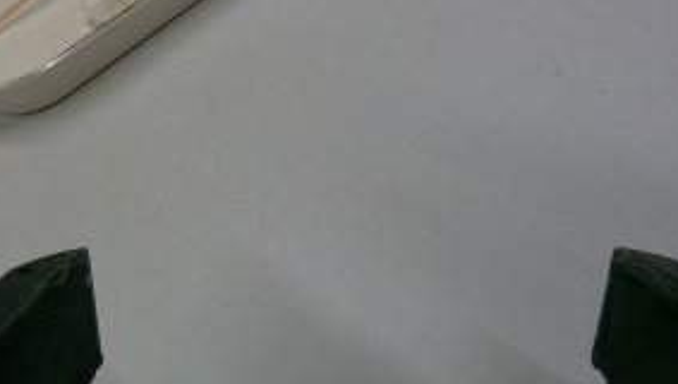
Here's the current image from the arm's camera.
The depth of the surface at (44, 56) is 21.7 cm.
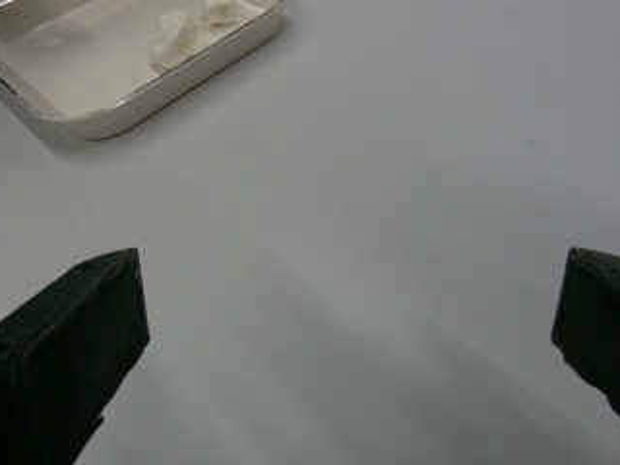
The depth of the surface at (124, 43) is 24.6 cm.
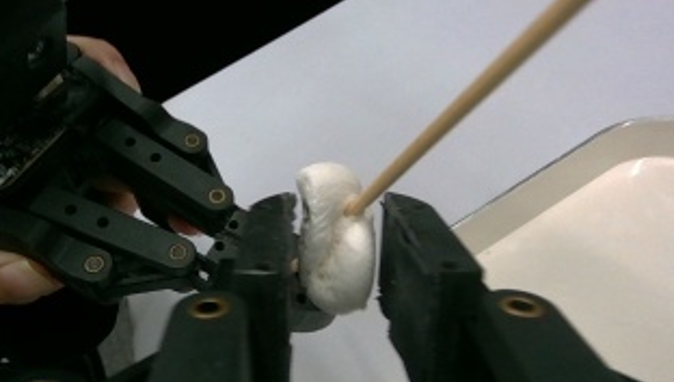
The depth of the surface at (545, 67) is 30.1 cm.
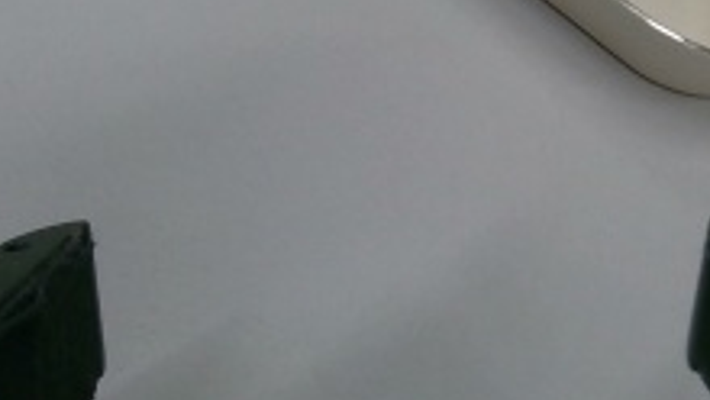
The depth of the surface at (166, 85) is 15.7 cm.
